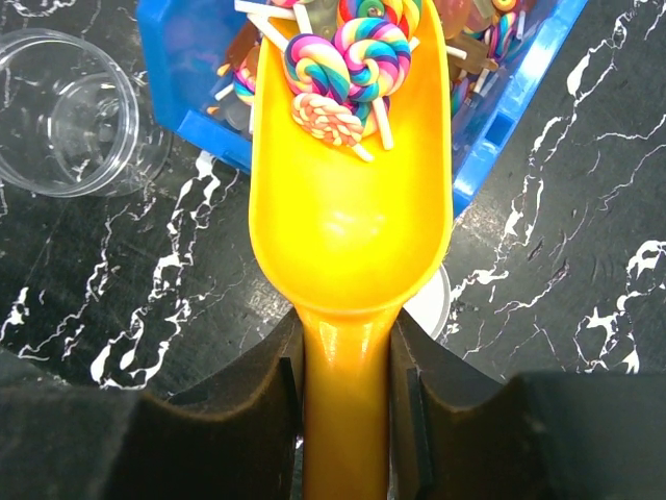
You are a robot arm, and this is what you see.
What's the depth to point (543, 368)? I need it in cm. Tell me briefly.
Around 29.2 cm.
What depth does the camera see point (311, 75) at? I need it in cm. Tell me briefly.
Close to 13.7 cm.
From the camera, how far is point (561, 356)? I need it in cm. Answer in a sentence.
Its depth is about 29.1 cm.
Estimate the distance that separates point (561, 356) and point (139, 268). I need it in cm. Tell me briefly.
Around 28.4 cm.
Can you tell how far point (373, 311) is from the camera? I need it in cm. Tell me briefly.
11.5 cm, roughly.
